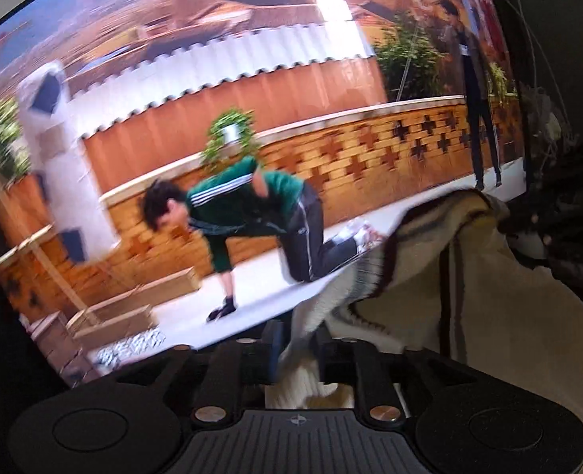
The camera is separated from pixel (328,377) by 3.9 in.
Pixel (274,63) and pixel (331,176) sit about 4.0 in from each other.
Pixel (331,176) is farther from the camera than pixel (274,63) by 1.6 in.
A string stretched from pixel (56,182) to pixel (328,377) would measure 8.8 in.
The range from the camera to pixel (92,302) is 8.0 in.
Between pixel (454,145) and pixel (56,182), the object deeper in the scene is pixel (454,145).
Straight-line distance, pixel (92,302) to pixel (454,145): 14.8 in.
